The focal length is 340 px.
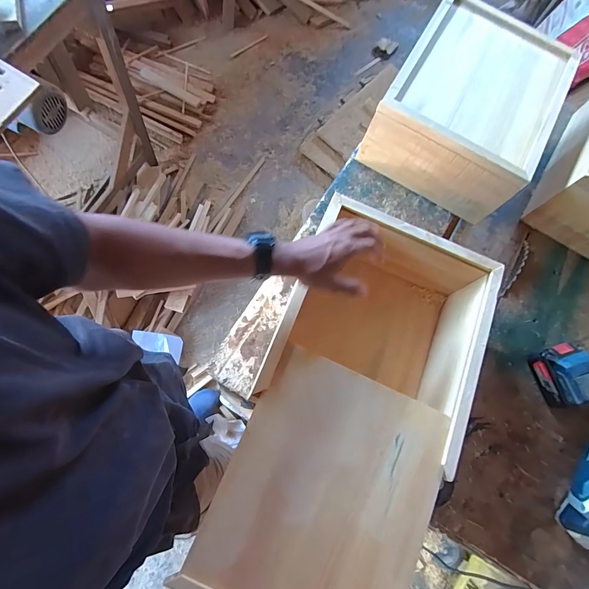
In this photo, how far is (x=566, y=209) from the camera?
29.85 inches

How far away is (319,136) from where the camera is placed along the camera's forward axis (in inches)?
68.56

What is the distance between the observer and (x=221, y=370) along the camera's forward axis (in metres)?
0.61

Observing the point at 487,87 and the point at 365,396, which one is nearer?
the point at 365,396

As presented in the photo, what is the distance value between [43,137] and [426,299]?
5.665 feet

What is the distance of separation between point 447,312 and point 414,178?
29.9cm

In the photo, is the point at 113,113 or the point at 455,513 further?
the point at 113,113

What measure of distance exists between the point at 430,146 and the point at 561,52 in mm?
365

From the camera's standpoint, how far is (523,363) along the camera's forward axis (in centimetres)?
71.6

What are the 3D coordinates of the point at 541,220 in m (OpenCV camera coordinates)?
(0.522, -0.150, 0.800)

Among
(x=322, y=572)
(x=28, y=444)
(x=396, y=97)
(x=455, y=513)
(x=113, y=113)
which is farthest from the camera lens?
(x=113, y=113)

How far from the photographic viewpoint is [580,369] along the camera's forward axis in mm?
644

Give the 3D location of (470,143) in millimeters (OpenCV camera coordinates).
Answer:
(309, -263, 672)

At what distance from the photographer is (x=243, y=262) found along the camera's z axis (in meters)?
0.44

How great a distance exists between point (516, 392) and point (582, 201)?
0.39 meters

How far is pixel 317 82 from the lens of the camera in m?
1.90

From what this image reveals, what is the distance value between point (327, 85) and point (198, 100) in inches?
26.22

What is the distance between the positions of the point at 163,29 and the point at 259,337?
1.94 meters

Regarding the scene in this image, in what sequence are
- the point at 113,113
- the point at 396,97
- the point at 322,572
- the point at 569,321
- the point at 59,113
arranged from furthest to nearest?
the point at 113,113, the point at 59,113, the point at 569,321, the point at 396,97, the point at 322,572

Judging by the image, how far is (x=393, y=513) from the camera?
44.3 centimetres

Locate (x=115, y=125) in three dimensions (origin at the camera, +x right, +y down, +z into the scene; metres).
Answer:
(-0.840, -0.777, 1.616)

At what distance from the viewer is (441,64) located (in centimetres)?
74.6
